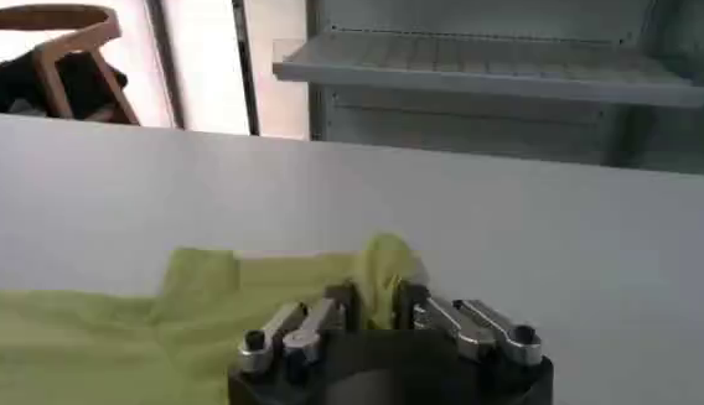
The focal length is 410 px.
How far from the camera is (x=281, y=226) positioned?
288 mm

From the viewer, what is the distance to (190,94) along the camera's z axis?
1.723 m

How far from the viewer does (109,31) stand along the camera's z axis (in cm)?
140.0

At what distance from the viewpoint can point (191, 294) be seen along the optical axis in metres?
0.231

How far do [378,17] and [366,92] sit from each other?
214mm

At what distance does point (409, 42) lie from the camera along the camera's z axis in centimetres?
108.1

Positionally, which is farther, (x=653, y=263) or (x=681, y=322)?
(x=653, y=263)

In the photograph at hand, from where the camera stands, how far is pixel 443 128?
1.283 metres

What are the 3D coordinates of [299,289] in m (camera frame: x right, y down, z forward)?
(-0.030, 0.049, 0.234)

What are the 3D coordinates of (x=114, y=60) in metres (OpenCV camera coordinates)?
(-0.993, -0.596, 1.747)

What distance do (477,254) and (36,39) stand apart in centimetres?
201.5

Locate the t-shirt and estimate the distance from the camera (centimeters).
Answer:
[114,343], 20.4 centimeters

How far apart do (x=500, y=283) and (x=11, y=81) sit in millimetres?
1571

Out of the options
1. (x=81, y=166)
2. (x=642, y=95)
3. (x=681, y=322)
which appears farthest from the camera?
(x=642, y=95)

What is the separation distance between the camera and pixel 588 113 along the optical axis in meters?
1.157

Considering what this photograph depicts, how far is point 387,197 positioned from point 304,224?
0.231 ft

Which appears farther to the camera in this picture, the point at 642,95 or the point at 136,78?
the point at 136,78

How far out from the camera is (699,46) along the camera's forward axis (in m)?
1.001
